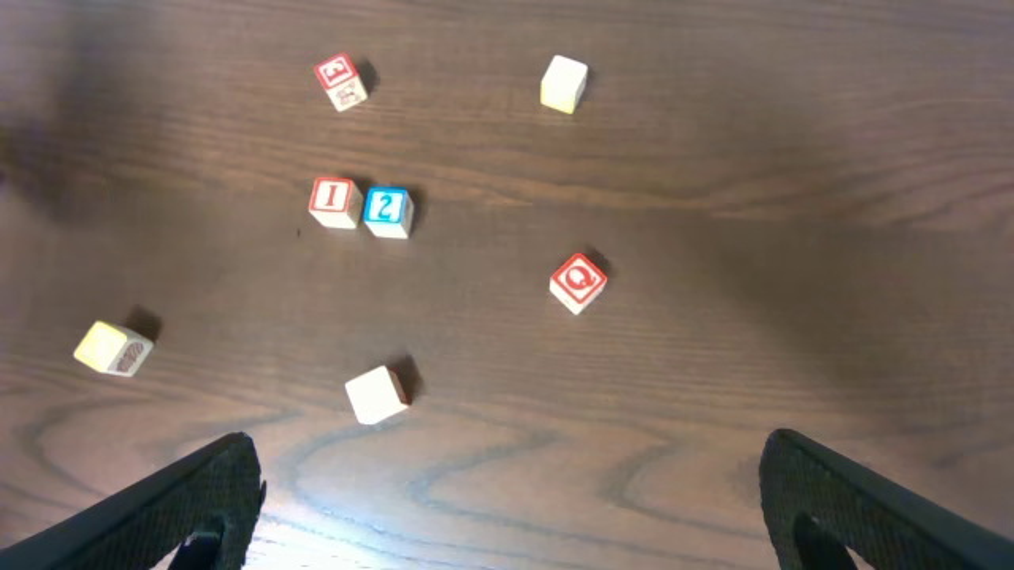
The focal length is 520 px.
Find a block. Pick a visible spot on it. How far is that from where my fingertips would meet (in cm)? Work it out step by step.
Where the fingertips would meet: at (501, 471), depth ≈ 9.5 cm
Block: at (374, 390), depth ≈ 35.9 cm
Forward = object depth - fingertip depth = 35.9 - 9.5 = 26.4 cm
Right of the fingertips ≈ -8.9 cm
Down from the fingertips ≈ 4.0 cm
Straight-line distance = sqrt(forward^2 + right^2 + down^2) = sqrt(26.4^2 + (-8.9)^2 + 4.0^2) = 28.1 cm
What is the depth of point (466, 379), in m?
0.387
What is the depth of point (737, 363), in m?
0.378
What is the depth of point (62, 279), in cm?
42.9
